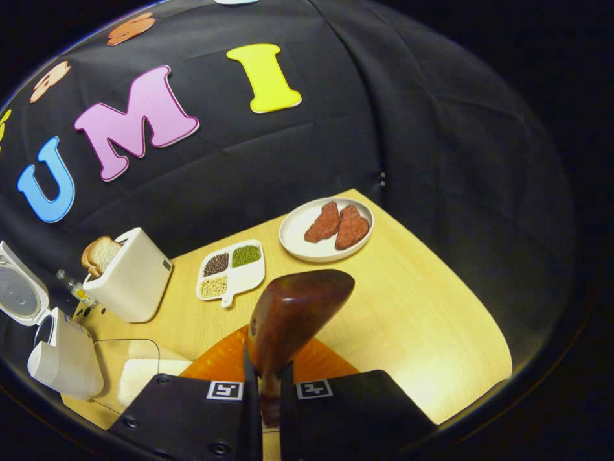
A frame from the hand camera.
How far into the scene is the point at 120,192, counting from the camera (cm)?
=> 41.9 cm.
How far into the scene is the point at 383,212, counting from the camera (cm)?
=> 43.2 cm.
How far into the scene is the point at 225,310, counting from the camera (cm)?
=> 32.0 cm.
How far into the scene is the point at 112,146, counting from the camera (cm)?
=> 33.9 cm.
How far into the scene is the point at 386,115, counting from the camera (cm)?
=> 56.3 cm.
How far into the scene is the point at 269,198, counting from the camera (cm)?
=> 62.5 cm.
